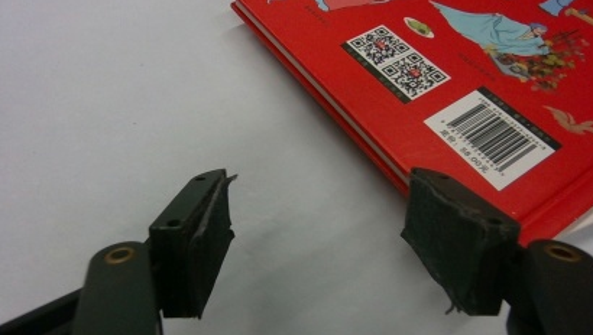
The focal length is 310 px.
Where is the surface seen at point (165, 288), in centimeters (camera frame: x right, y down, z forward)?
(-2.9, 2.7, 6.9)

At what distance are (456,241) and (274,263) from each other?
67mm

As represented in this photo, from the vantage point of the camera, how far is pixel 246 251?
0.395 feet

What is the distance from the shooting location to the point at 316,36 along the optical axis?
0.511ft

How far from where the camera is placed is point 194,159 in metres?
0.141

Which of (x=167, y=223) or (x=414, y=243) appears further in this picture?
(x=414, y=243)

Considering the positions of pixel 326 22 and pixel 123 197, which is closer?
pixel 123 197

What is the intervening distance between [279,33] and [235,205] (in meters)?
0.088

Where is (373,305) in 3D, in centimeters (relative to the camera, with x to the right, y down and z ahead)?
(2.7, 4.9, 11.1)

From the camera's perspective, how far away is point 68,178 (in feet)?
0.448

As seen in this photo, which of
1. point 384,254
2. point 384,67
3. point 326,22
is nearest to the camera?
point 384,254

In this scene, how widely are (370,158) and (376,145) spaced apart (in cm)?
2.6

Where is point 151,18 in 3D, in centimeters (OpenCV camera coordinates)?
(-8.9, -9.2, 19.0)

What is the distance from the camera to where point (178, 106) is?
156mm

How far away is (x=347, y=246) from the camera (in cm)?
12.1

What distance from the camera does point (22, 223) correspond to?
127 millimetres

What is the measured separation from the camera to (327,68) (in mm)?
138

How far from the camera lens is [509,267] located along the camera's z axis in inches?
2.62

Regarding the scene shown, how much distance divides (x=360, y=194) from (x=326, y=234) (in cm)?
2.3

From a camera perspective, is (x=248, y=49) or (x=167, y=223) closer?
(x=167, y=223)

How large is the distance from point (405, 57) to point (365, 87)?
34mm

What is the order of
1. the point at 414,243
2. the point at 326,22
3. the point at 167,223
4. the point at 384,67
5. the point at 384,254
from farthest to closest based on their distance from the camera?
the point at 326,22
the point at 384,67
the point at 384,254
the point at 414,243
the point at 167,223
